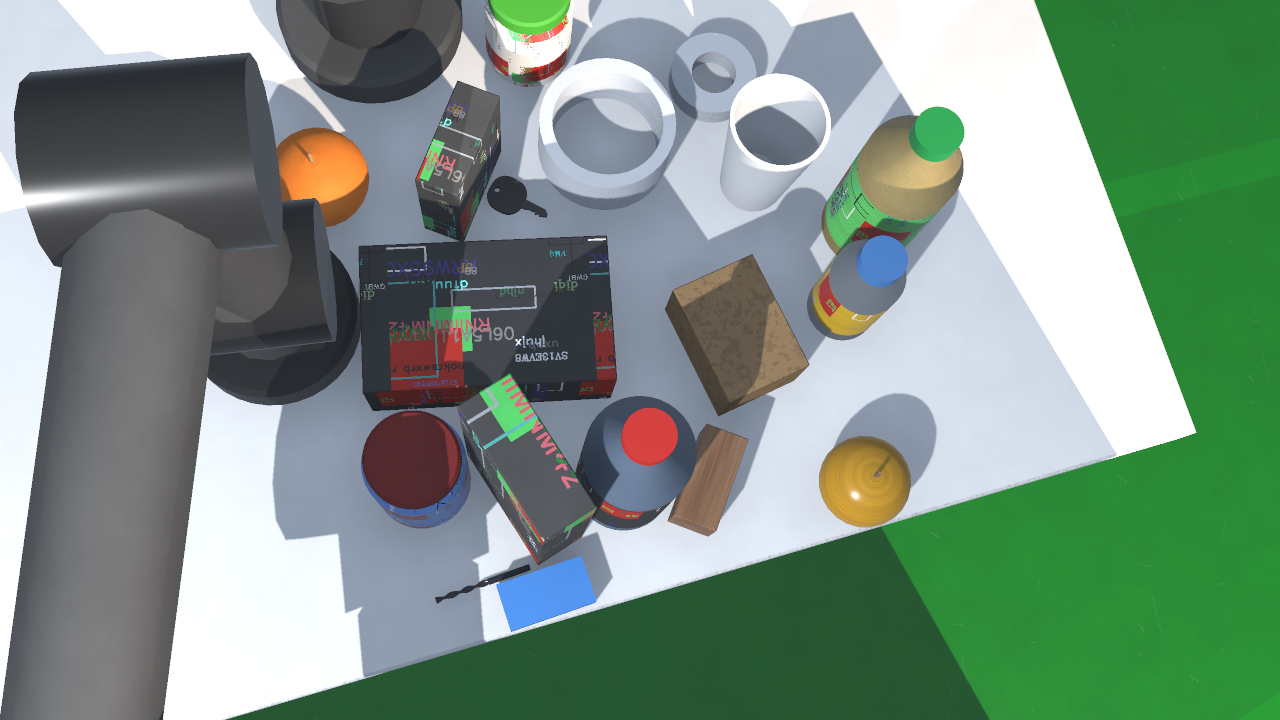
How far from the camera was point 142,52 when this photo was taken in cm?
96.1

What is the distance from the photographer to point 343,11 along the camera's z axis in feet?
2.915

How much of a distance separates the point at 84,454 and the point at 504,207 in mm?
432

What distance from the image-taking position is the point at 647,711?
4.895 ft

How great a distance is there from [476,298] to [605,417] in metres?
0.143

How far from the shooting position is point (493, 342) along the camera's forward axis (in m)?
0.872

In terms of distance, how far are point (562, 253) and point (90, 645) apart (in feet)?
1.348

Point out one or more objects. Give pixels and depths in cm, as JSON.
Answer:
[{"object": "bottle", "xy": [858, 287], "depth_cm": 86.9}]

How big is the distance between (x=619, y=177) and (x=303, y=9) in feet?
0.818

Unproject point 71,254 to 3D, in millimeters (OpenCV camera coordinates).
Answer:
(-246, -46, 590)

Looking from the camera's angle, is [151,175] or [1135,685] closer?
[151,175]

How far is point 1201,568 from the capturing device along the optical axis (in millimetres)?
1583

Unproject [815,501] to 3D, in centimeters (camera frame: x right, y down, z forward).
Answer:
(12.0, 9.7, 93.4)

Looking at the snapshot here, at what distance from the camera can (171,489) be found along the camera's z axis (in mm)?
593

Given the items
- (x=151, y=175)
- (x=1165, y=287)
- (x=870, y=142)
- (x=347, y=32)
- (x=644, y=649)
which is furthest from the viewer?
(x=1165, y=287)

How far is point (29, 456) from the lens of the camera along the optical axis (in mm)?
894

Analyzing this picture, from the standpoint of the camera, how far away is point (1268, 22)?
68.86 inches
